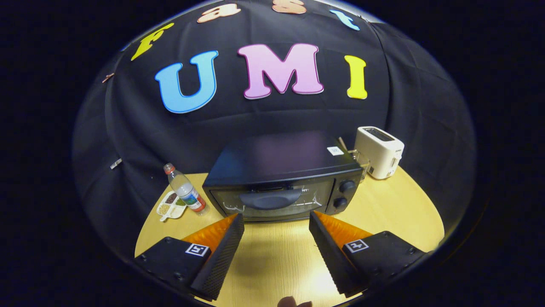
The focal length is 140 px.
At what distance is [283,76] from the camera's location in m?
0.401

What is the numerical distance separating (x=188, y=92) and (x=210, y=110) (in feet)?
0.453

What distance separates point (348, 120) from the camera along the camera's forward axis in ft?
1.674

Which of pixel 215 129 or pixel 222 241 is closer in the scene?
pixel 222 241

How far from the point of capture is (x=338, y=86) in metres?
0.430

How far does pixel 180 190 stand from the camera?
0.265 m

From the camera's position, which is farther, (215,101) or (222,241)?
(215,101)

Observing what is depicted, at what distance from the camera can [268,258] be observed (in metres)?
0.204

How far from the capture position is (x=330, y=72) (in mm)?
396

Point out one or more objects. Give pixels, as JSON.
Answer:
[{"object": "round wooden table", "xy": [383, 213]}, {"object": "plastic water bottle", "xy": [185, 190]}, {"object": "handle", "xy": [270, 198]}, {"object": "black toaster oven", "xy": [281, 179]}, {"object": "white pop-up toaster", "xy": [379, 151]}]

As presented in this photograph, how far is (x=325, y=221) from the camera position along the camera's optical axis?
0.378ft

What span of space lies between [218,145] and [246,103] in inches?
8.77

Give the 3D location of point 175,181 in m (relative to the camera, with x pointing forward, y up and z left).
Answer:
(0.258, -0.072, 0.242)

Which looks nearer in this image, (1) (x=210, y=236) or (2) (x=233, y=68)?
(1) (x=210, y=236)

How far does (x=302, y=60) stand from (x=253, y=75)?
0.187 metres

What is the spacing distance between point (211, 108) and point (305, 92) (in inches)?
13.73

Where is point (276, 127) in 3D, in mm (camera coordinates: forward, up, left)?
(506, 120, 1)

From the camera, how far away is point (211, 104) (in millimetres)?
433
